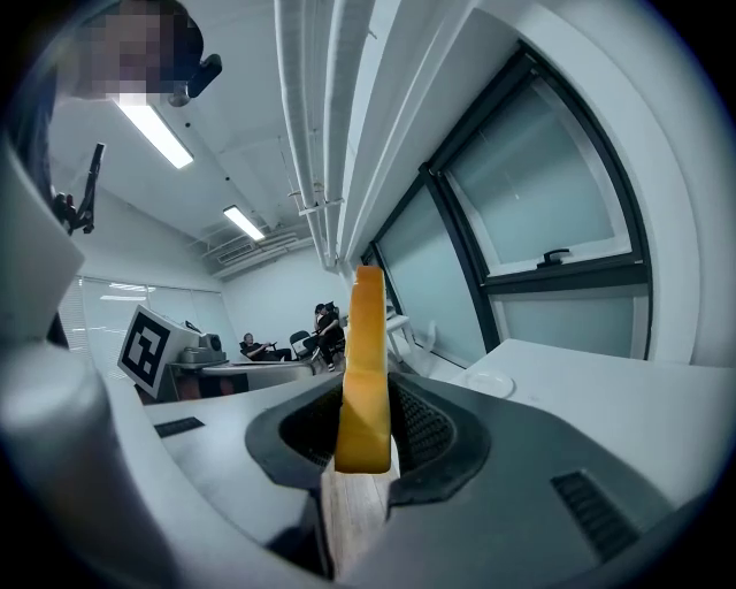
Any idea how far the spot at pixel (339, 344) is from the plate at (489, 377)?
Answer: about 3.27 meters
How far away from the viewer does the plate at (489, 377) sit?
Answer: about 0.43 meters
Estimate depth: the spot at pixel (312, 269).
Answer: about 4.16 meters
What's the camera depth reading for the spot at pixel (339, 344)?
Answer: about 3.46 meters
